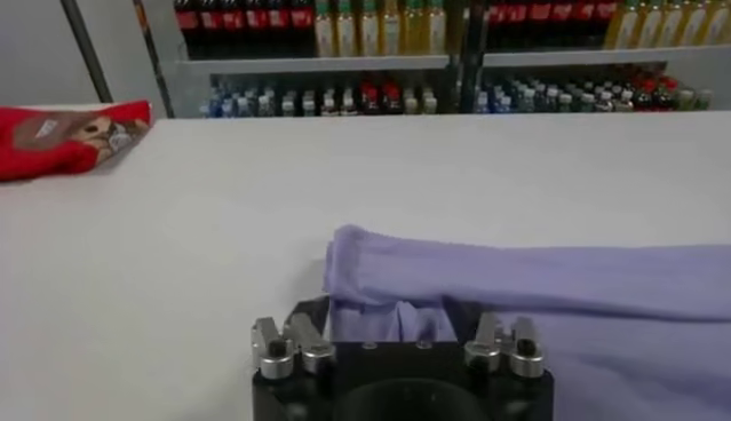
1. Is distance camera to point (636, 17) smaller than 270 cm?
Yes.
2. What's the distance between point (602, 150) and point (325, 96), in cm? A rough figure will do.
Approx. 111 cm.
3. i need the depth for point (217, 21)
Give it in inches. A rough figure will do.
Approx. 47 in.
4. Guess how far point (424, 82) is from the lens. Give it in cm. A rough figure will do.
Approx. 151 cm.
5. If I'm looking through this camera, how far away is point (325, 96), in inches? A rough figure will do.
Approx. 55 in.
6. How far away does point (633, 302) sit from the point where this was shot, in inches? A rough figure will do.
Approx. 10 in.
